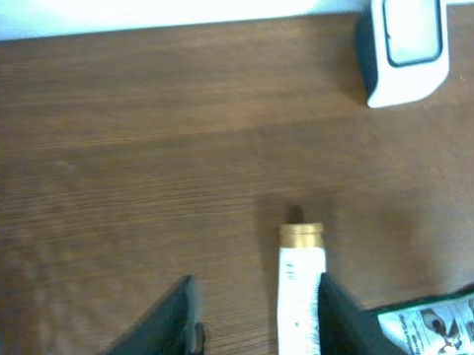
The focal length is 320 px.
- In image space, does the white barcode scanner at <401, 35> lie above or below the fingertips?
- In the picture, the white barcode scanner at <401, 35> is above the fingertips.
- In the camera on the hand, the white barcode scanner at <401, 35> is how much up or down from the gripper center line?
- Moving 0.059 m up aligns it.
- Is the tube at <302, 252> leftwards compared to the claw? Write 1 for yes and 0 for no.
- 0
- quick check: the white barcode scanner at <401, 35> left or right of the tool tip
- Looks like right.
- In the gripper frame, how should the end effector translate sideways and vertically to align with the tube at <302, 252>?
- Move 0.047 m right and 0.153 m down.
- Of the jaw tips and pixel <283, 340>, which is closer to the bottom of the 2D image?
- Pixel <283, 340> is closer to the bottom edge than the jaw tips.
